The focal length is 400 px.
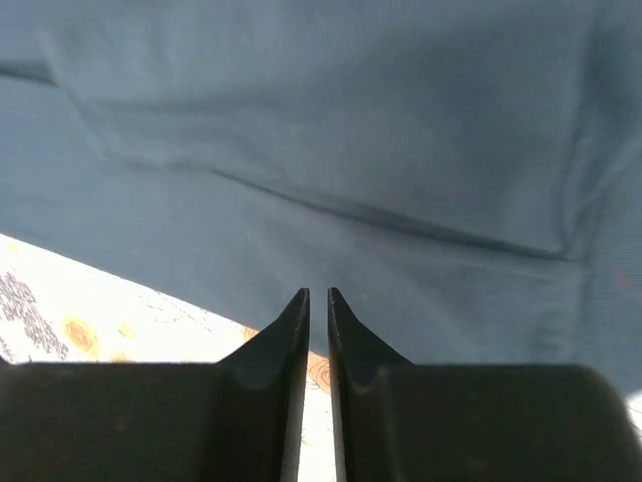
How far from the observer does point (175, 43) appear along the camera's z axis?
0.17 meters

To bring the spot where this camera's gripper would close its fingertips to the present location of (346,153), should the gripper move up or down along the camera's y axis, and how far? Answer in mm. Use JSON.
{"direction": "up", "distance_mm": 59}

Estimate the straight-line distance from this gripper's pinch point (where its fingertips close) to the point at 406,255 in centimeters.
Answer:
5.2

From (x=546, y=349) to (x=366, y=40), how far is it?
0.495 ft

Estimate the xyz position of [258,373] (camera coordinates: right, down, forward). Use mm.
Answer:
(-12, 23, 72)

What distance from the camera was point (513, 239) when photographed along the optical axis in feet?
0.52

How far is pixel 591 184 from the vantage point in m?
0.14

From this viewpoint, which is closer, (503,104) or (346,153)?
(503,104)

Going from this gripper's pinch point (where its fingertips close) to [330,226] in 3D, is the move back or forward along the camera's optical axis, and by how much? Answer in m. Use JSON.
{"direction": "forward", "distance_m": 0.038}

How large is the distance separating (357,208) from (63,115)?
0.569ft

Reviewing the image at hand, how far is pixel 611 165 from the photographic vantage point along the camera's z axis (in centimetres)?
13.8

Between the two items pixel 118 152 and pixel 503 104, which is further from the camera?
pixel 118 152

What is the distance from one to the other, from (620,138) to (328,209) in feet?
0.37

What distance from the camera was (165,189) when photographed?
21.3 cm

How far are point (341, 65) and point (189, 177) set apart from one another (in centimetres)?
9.8

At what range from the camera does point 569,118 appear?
0.14 meters

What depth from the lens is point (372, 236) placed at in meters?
0.18

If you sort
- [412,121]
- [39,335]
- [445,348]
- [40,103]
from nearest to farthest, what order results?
[412,121] < [445,348] < [40,103] < [39,335]

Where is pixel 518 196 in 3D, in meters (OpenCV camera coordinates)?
(0.077, -0.019, 0.153)

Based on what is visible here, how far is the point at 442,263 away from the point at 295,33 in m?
0.11

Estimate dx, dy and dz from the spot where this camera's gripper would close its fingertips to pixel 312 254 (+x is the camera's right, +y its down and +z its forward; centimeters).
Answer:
(-0.3, -1.5, 4.7)

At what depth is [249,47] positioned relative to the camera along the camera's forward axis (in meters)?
0.16

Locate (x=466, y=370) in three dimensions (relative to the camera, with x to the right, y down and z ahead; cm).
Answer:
(1.3, 1.1, 3.4)

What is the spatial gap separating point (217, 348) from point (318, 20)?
0.635ft

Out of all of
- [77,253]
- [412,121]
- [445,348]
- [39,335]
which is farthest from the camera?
[39,335]

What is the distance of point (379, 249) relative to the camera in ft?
0.60

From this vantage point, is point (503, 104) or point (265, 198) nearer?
point (503, 104)
